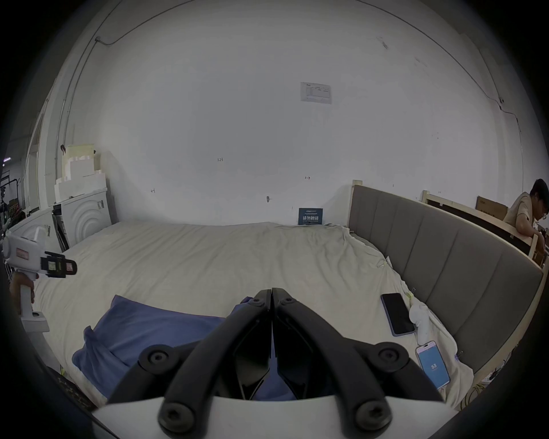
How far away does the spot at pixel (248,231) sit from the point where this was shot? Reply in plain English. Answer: The range from the camera to the spot at pixel (248,231) is 1013 mm.
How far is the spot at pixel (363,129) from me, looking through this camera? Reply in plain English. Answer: From the lens, the spot at pixel (363,129) is about 974 mm away.
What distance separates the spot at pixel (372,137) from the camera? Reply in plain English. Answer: In camera coordinates, the spot at pixel (372,137) has a depth of 986 mm.
